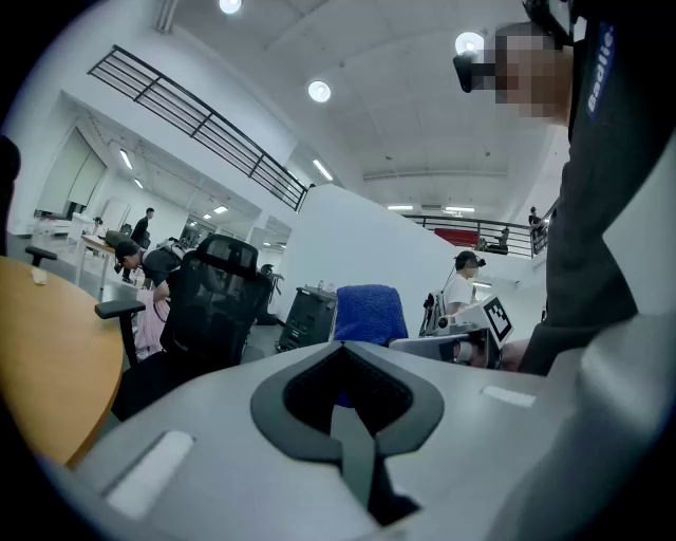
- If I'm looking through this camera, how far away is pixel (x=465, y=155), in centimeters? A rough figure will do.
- 368 centimeters or so.
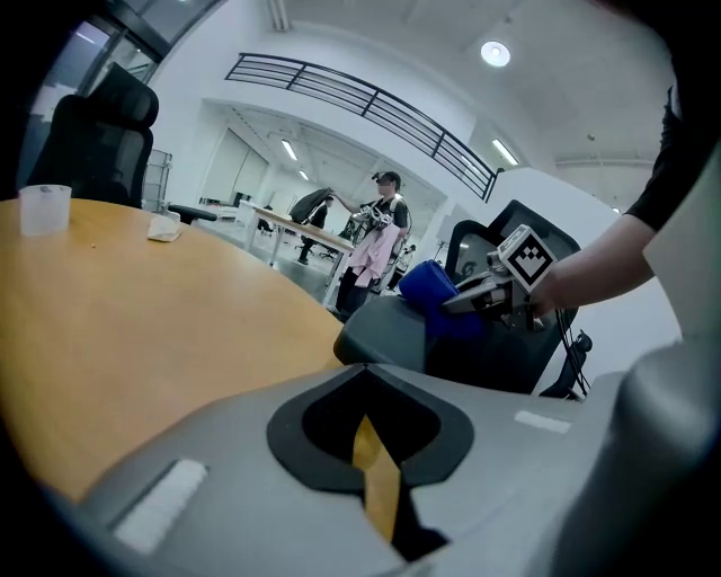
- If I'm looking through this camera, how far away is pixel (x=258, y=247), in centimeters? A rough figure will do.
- 300 centimeters or so.
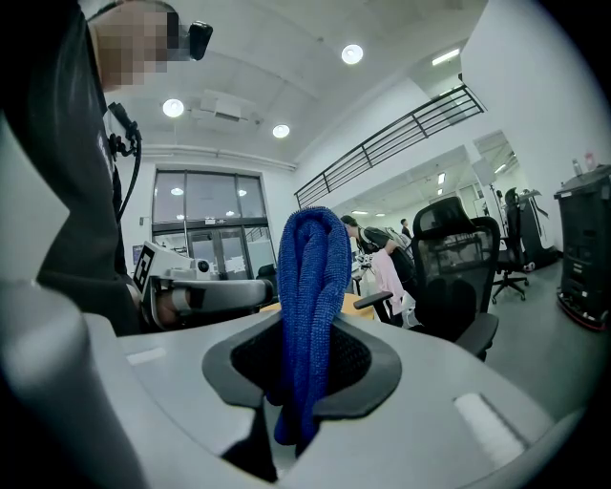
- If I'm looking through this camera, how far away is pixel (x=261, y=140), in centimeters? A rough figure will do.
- 445 centimeters or so.
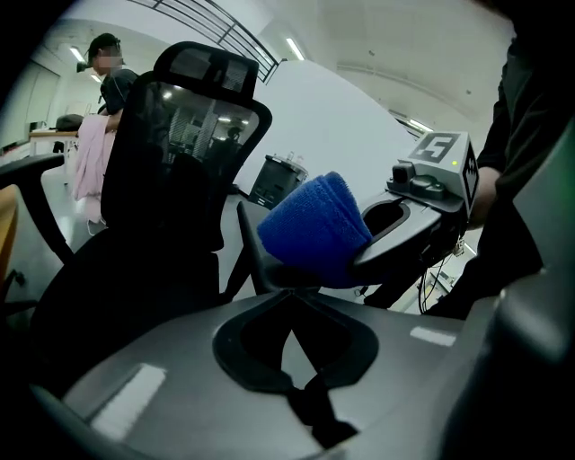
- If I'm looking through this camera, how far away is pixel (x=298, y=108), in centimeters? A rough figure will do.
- 218 centimeters or so.
